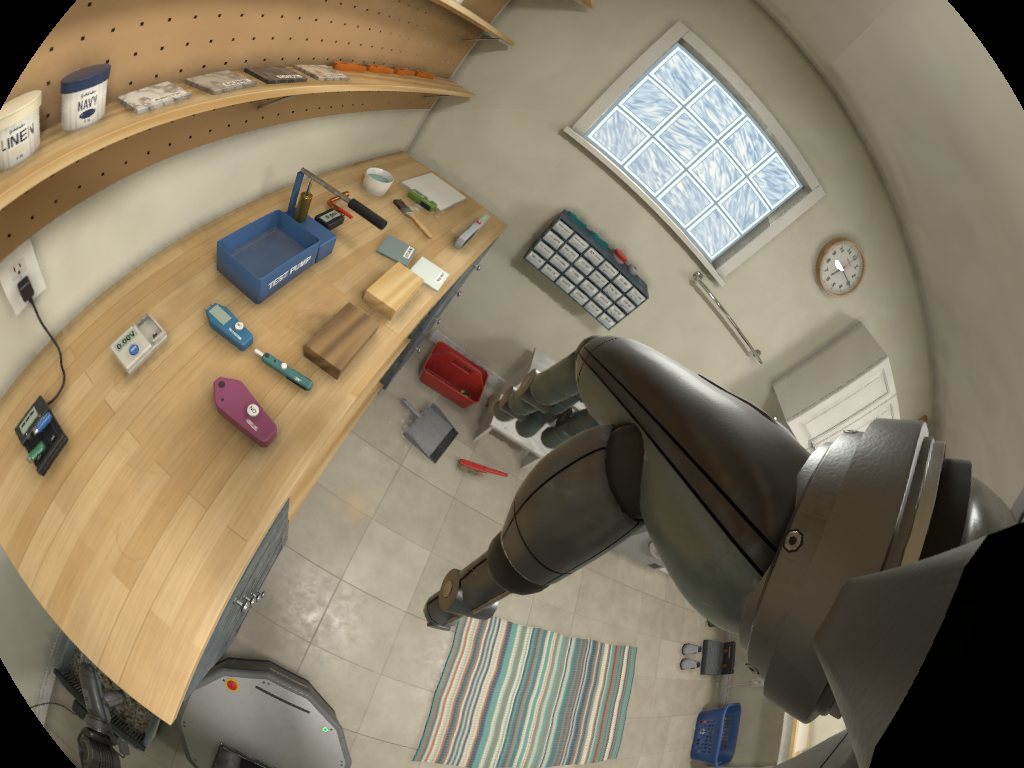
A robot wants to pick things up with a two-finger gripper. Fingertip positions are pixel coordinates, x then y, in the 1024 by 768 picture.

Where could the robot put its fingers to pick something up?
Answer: [[230, 433], [260, 398]]

